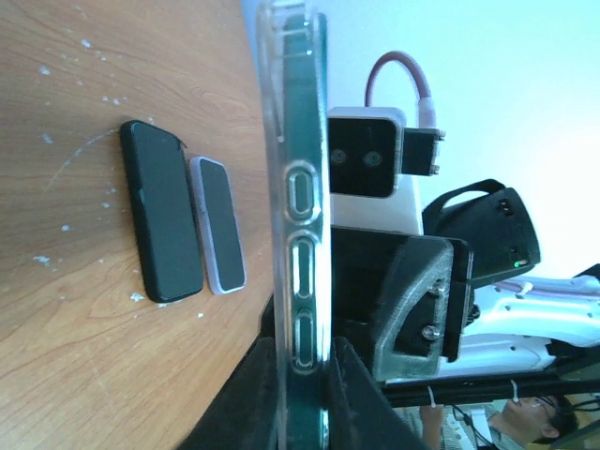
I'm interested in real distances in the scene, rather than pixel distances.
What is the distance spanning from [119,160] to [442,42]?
0.666 metres

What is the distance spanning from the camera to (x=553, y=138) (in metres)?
0.698

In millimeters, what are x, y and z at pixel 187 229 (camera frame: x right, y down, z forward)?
(-101, 3, 338)

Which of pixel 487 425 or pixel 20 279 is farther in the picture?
pixel 487 425

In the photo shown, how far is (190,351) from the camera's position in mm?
328

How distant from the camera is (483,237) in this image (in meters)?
0.241

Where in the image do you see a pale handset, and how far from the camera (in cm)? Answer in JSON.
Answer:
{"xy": [217, 226], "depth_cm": 40.0}

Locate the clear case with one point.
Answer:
(299, 234)

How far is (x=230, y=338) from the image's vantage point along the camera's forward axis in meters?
0.406

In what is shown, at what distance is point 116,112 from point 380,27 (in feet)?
1.996

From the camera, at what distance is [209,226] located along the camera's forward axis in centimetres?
38.3

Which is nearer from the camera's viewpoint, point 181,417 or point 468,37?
point 181,417

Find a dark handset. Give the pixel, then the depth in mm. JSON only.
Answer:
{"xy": [162, 212], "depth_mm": 307}

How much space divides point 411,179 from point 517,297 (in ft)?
0.688

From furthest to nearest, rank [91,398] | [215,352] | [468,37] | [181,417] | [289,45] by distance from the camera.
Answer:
[468,37] > [215,352] > [181,417] > [91,398] > [289,45]

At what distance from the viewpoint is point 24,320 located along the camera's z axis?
18.8 centimetres

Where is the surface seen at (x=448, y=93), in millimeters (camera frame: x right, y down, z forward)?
(298, -261, 716)

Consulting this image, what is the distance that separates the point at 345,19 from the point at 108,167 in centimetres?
63.5

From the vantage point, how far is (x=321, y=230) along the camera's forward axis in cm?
7.0

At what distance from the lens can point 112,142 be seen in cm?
27.9
